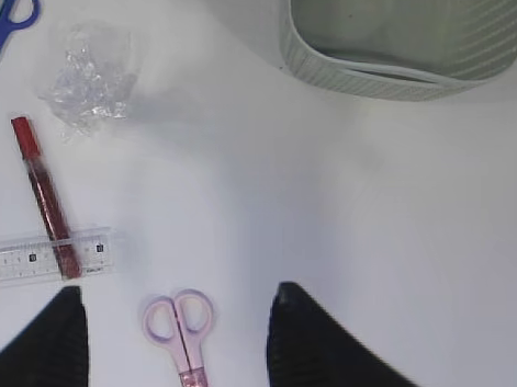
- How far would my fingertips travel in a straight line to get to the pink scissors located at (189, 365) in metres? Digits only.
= 0.292
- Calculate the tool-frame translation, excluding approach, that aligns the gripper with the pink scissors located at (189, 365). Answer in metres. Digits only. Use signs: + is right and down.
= [0.014, 0.208]
